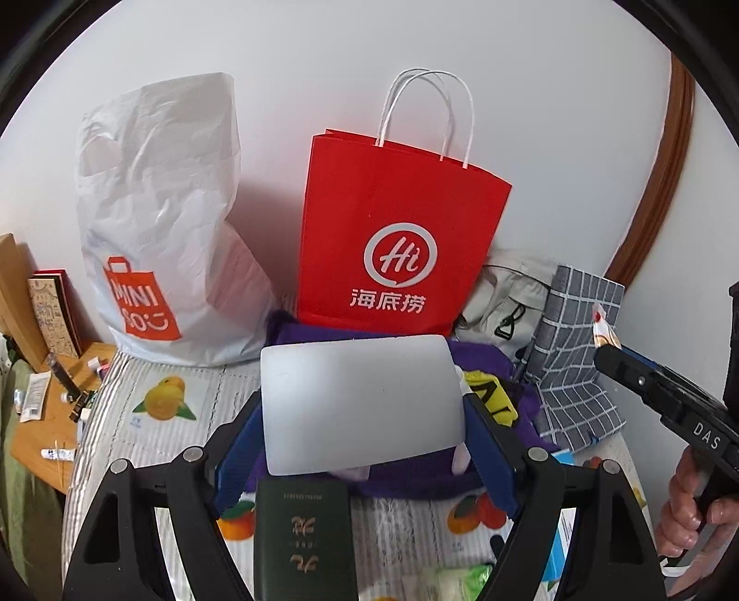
does the point at column 479, row 409 sit closer to the lens than the point at column 233, row 472 does
(Y/N)
Answer: N
For this image, is the point at column 417, row 538 less than 10 centimeters away from the camera? (Y/N)
Answer: N
I need to know which of the point at column 195, row 138 and the point at column 539, row 211 is farther from the camera. Answer in a sentence.
Answer: Of the two, the point at column 195, row 138 and the point at column 539, row 211, the farther is the point at column 539, row 211.
what is distance between the point at column 417, row 538 and the point at column 310, row 138
A rough figure will do. Answer in a sentence.
Answer: In the real scene, the point at column 417, row 538 and the point at column 310, row 138 are separated by 49 centimeters, point to point.
Which is further off, the point at column 303, row 465 or the point at column 310, row 138? Answer in a sentence.
Answer: Of the point at column 303, row 465 and the point at column 310, row 138, the more remote from the camera is the point at column 310, row 138.
Tell me how far it is between the point at column 303, row 465 and the point at column 195, row 138. A rough figure will do. Answer in a sentence.
Answer: The estimated distance from the point at column 195, row 138 to the point at column 303, row 465 is 22 centimeters.
